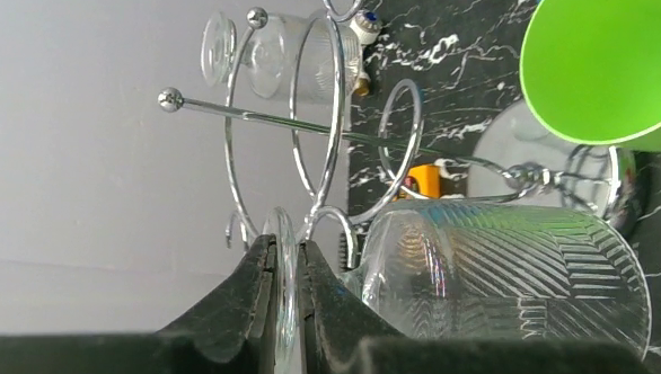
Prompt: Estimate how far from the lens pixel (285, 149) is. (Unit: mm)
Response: 634 mm

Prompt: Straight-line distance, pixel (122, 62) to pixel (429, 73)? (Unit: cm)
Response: 34.8 cm

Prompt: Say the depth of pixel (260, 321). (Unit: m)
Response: 0.082 m

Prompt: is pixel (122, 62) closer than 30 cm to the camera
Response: no

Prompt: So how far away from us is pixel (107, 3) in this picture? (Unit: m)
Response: 0.542 m

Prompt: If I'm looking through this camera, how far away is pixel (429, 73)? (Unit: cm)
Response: 54.5 cm

